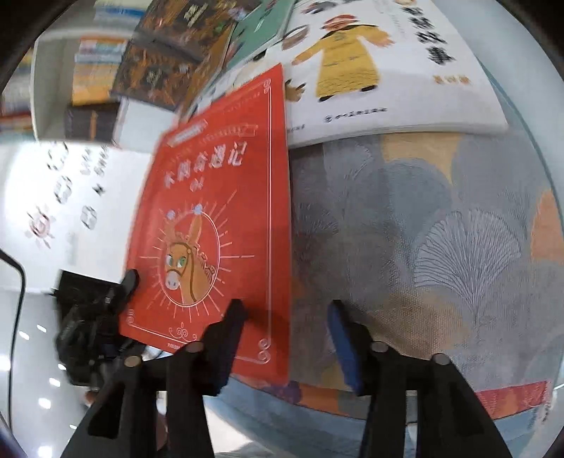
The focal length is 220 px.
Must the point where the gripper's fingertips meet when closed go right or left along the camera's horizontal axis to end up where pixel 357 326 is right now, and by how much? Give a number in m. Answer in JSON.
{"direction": "right", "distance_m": 0.031}

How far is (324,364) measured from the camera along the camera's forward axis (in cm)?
12.1

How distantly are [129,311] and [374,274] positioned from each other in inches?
7.81

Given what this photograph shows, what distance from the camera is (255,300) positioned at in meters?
0.12

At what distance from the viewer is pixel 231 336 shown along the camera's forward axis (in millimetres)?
89

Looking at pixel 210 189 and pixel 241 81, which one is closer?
pixel 210 189

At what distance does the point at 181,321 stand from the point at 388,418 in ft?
0.46

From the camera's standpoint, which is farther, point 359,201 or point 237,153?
point 237,153

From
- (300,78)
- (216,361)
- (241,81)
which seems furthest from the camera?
(241,81)

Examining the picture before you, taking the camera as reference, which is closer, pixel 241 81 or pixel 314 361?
pixel 314 361

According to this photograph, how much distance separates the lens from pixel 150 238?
0.556 ft

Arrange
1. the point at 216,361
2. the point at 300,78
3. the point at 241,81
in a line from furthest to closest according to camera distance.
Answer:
1. the point at 241,81
2. the point at 300,78
3. the point at 216,361

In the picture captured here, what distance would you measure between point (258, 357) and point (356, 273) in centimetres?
7.3

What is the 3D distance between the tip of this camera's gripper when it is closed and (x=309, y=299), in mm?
15

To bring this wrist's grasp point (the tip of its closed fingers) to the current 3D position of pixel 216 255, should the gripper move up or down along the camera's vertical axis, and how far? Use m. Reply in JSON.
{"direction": "up", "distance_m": 0.032}

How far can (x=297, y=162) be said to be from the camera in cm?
14.3

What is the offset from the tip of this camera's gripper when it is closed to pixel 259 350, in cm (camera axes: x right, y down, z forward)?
(-1.5, 2.1, -1.5)

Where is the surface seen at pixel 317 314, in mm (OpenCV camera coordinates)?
(20, 40, 127)

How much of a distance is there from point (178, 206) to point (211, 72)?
0.23 m

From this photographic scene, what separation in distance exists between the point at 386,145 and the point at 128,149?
92.5 centimetres

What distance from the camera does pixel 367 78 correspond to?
0.09 metres

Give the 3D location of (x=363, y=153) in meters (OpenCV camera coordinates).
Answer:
(0.045, -0.054, 0.110)

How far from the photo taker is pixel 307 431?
126 mm

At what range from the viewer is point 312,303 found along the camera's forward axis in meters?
0.13

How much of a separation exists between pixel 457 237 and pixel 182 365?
0.409ft

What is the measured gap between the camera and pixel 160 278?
153 mm

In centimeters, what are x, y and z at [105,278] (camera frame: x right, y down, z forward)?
(-143.4, 23.5, 129.1)
